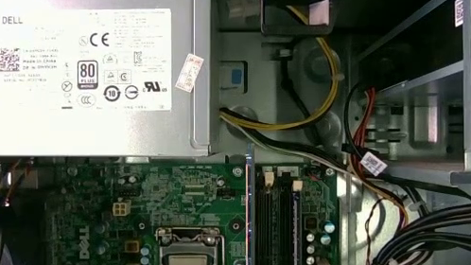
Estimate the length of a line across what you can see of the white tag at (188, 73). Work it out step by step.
Real size ≈ 1.5 cm
Endpoints: (183, 89), (195, 56)
Apparent size = sqrt((195 - 183)^2 + (89 - 56)^2) = 35 px
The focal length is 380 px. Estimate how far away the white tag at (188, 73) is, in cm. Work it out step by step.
Distance from the camera = focal length * real size / apparent size = 380 * 1.5 / 35 = 16.3 cm
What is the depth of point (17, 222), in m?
0.23
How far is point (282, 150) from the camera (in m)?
0.30
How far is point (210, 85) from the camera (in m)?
0.16
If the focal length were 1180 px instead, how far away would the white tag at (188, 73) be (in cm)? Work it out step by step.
Distance from the camera = focal length * real size / apparent size = 1180 * 1.5 / 35 = 50.6 cm
